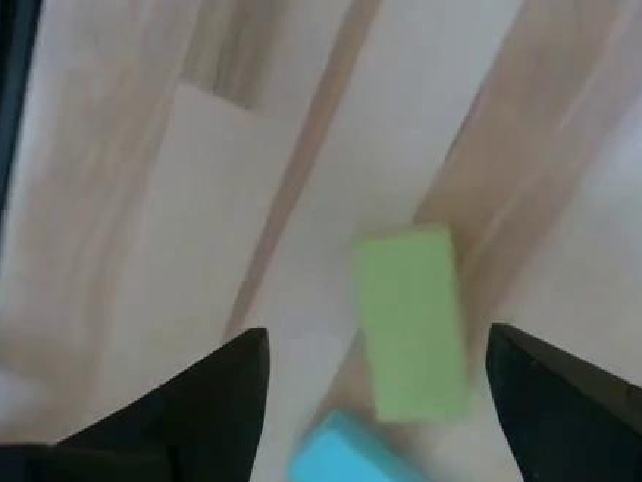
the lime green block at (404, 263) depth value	12 centimetres.
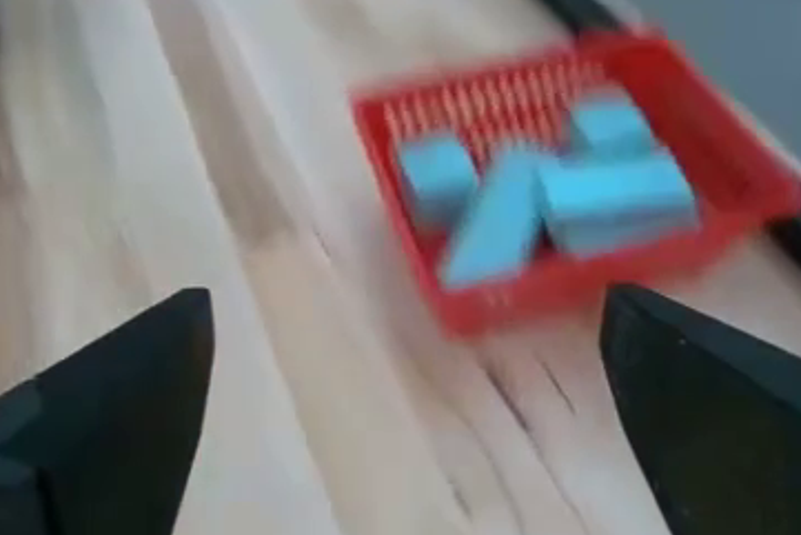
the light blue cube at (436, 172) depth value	31 centimetres.
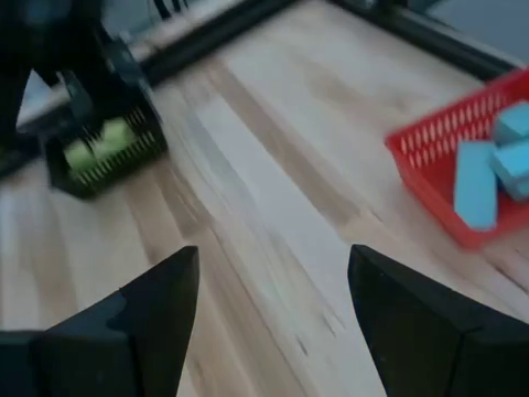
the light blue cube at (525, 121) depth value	29 centimetres.
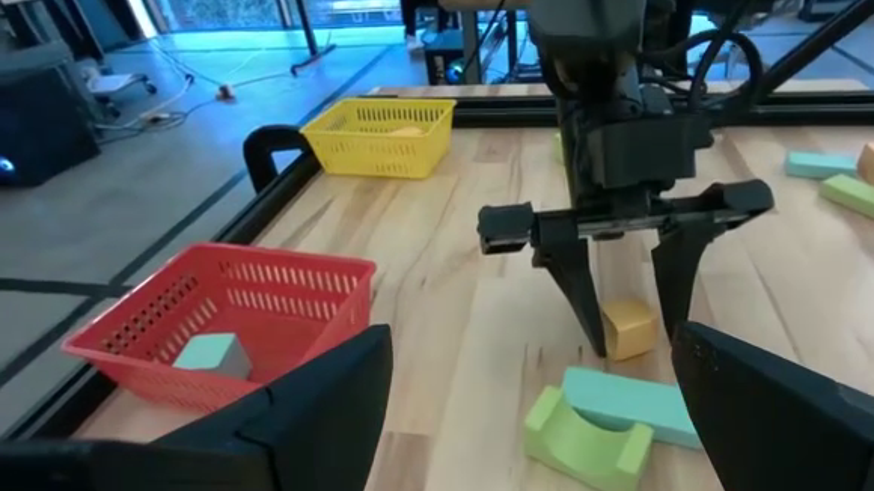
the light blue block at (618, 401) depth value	28 centimetres.
